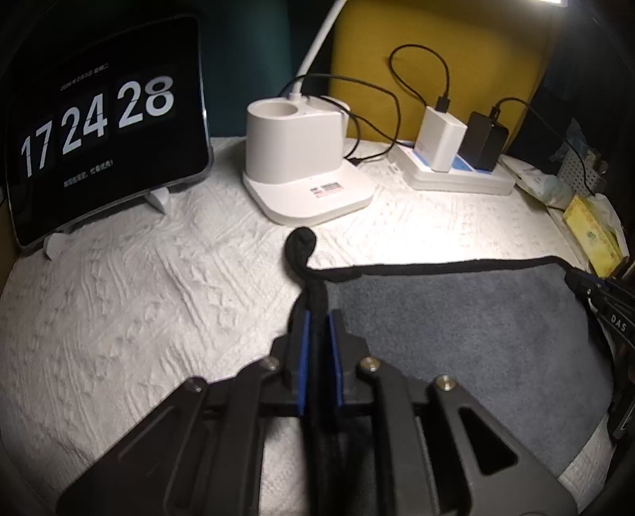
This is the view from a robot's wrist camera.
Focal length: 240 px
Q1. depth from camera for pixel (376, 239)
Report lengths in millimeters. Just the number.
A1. 178

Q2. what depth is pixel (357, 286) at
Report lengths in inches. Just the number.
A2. 6

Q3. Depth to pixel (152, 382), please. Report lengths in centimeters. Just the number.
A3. 10

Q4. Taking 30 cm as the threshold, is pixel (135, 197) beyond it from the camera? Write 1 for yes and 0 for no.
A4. 0

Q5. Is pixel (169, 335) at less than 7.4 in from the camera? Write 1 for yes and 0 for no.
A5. 1

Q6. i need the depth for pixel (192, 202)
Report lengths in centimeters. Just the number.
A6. 19

